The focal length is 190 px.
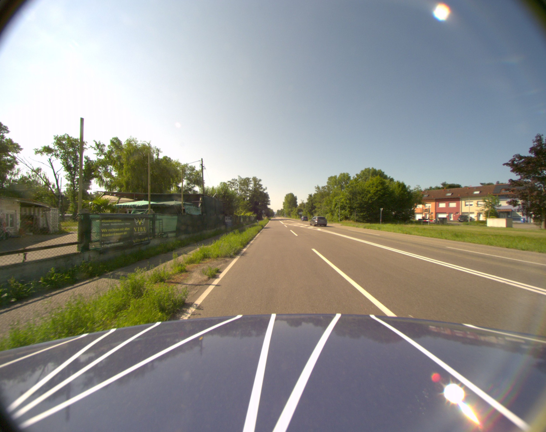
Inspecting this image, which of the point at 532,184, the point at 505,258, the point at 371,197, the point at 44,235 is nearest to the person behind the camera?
the point at 505,258

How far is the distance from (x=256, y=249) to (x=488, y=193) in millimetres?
60779

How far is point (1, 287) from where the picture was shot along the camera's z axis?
4078 millimetres

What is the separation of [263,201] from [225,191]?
51.3 m

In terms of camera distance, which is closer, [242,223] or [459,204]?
[242,223]

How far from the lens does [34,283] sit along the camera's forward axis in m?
4.64

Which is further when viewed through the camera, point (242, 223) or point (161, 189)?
point (242, 223)

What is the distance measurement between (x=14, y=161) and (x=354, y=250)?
3287 inches

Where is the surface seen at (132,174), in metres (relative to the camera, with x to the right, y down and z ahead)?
(-16.23, -5.04, 21.98)

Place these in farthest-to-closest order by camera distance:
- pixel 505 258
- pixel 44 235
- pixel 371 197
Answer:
pixel 371 197, pixel 44 235, pixel 505 258

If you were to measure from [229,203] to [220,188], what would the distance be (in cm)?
247

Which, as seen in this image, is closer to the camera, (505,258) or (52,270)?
(52,270)

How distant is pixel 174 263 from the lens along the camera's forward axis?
293 inches

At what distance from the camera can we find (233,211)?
85.5 feet

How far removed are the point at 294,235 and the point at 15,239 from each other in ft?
71.0

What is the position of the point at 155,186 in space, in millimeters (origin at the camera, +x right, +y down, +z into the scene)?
(-14964, -4024, 24273)

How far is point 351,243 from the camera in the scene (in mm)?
10672

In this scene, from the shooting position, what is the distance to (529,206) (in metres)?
22.0

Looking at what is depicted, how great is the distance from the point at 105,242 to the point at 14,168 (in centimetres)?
7096

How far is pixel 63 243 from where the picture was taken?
1307 cm

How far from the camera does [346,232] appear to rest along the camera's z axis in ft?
60.1

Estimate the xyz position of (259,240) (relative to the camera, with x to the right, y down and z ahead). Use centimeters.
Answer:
(-98, 153, 1316)

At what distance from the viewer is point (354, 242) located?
10956 mm
